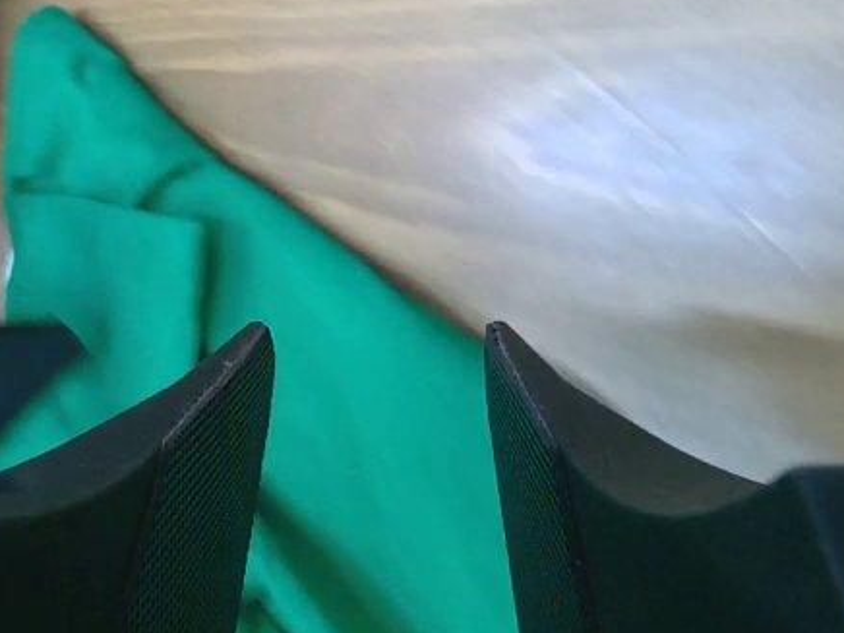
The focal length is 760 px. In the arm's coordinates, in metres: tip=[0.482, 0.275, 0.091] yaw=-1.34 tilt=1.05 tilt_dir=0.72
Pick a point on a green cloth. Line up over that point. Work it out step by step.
Green cloth: pixel (150, 244)
Where the gripper would land: (551, 310)
Error right in the picture: about -0.142 m
Error up in the picture: about 0.019 m
Picture right, in the arm's axes = (cos(yaw), sin(yaw)) = (cos(-1.34), sin(-1.34)) = (0.229, -0.973)
Picture up, in the arm's axes = (-sin(yaw), cos(yaw)) = (0.973, 0.229)
Move = error right * picture right + error up * picture up = -0.142 * (0.229, -0.973) + 0.019 * (0.973, 0.229) = (-0.014, 0.143) m
New position = tip + move = (0.482, 0.275) + (-0.014, 0.143) = (0.468, 0.418) m
Length of the move = sqrt((-0.014)^2 + 0.143^2) = 0.144 m
Lined up already (within 0.02 m)? 0.144 >= 0.02, so no
